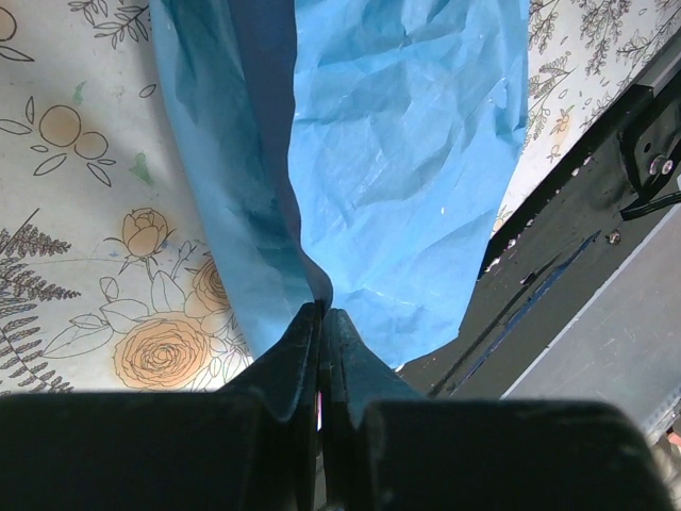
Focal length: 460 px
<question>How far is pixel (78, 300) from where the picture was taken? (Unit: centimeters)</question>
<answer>~16.5 centimeters</answer>
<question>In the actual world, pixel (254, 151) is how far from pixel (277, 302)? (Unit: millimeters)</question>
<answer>~57 millimeters</answer>
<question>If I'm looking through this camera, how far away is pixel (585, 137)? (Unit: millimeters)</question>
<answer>~270 millimeters</answer>
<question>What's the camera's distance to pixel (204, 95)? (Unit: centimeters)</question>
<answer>~14.1 centimeters</answer>
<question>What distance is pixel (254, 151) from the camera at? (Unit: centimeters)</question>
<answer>~15.0 centimeters</answer>
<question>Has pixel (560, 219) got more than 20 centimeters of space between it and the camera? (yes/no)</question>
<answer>Yes</answer>
